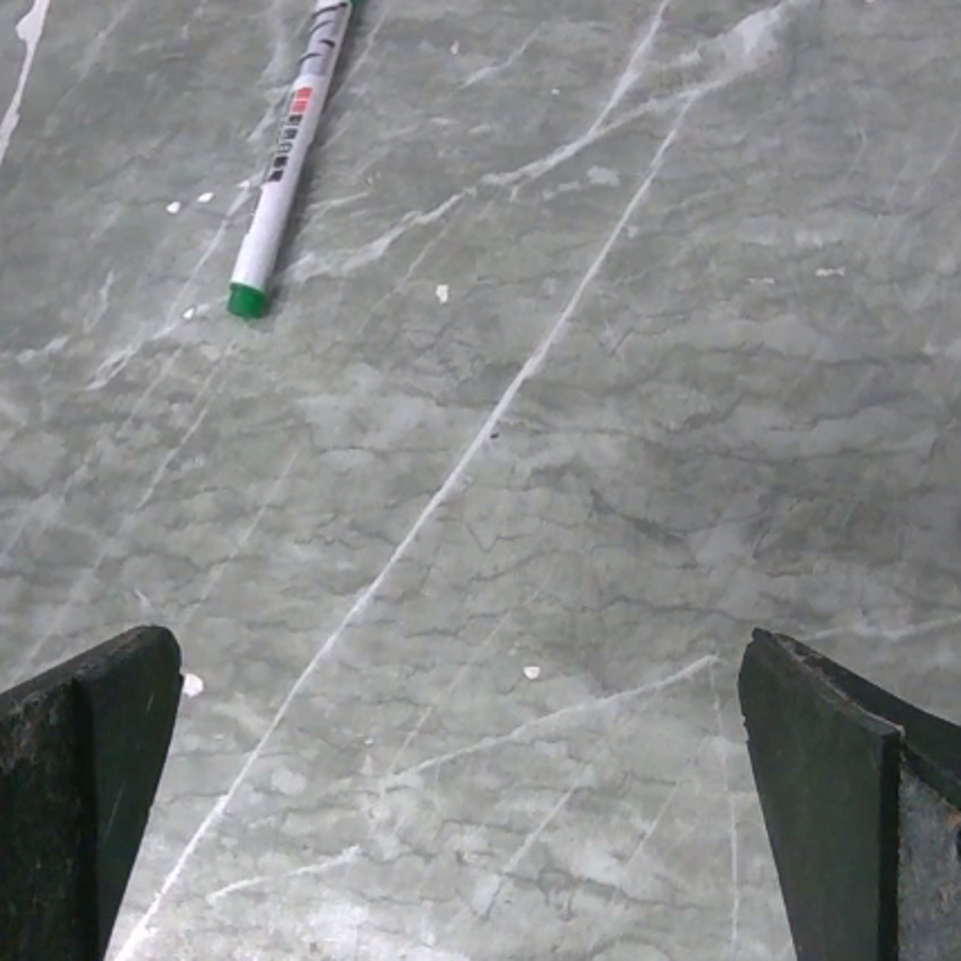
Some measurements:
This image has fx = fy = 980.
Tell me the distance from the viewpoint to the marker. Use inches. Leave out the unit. 11.1
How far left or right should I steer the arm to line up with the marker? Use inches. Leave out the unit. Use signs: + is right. -2.2
